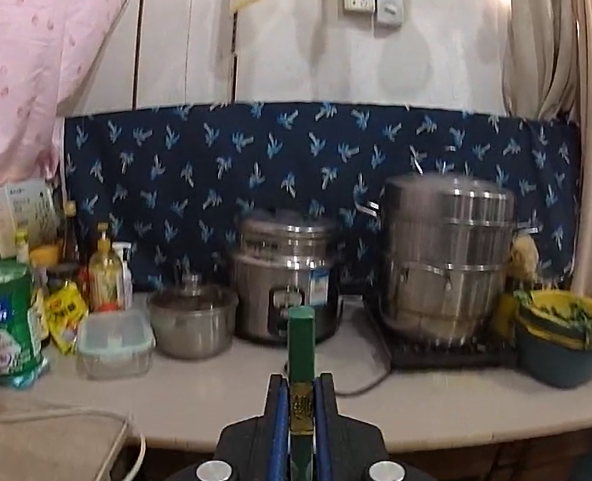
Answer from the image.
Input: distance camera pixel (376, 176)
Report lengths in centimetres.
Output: about 111.2 cm
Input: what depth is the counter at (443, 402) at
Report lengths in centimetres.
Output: about 70.8 cm
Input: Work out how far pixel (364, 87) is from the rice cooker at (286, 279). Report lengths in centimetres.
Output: about 63.6 cm
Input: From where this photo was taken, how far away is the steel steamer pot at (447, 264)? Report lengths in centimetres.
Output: about 77.7 cm
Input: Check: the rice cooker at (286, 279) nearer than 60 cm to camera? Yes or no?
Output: no
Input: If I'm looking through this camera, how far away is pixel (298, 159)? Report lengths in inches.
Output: about 43.3 in
